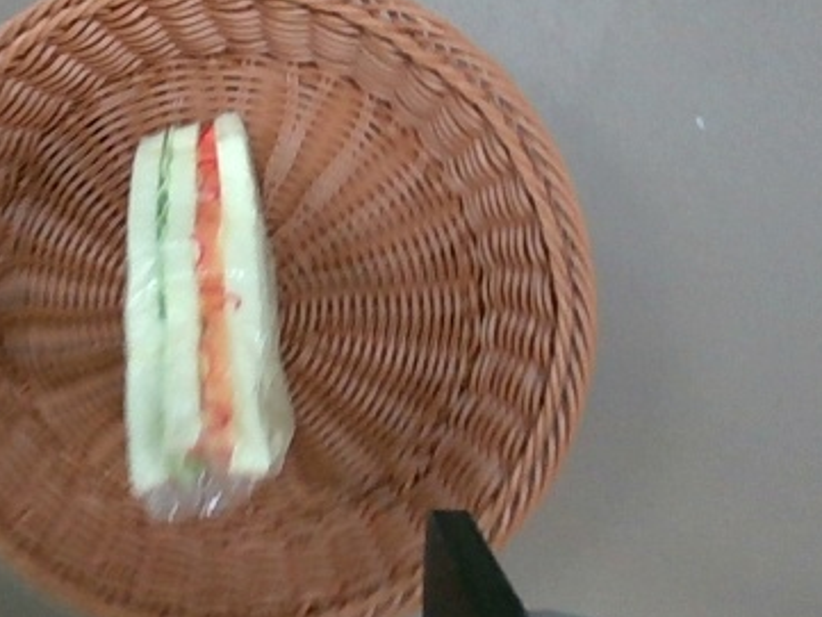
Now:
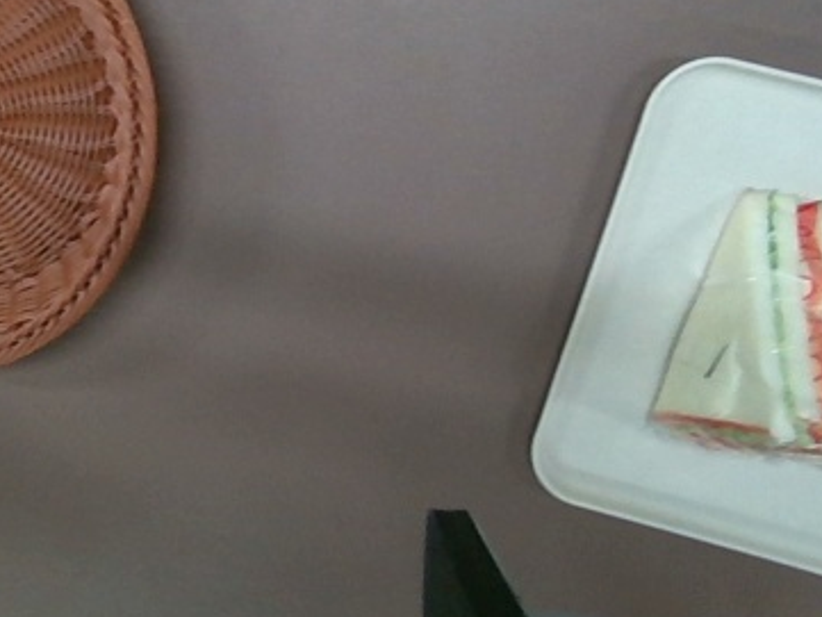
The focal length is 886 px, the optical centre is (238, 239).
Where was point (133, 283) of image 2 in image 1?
hidden
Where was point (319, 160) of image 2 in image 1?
[719, 434]
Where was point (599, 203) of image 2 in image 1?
out of view
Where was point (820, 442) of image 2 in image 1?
out of view
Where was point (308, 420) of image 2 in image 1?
out of view
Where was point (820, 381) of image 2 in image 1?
out of view
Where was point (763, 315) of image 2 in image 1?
out of view
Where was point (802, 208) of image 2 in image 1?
out of view
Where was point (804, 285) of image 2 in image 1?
out of view
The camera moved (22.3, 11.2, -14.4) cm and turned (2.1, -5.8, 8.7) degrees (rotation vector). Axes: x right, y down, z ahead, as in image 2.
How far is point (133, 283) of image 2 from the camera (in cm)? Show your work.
Same point in image 1: hidden, so can't triangulate
Depth by eye ≈ 54.9 cm
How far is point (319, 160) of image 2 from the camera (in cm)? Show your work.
Same point in image 1: (719, 434)
Lens distortion: small
Without the rotation = (719, 434) rotated by (-2.1, 5.8, -8.7) degrees = (875, 394)
Shift in x = 875 − 319 = 556 px
Pixels from centre = 875 − 238 = 637 px
Depth = (focal length × move right − pixels from centre × move ahead) ÷ shift = (886 × 22.3 − 637 × (-14.4)) ÷ 556 = (19757.8 − (-9172.8)) ÷ 556 = 28930.6 ÷ 556 = 52.0 cm
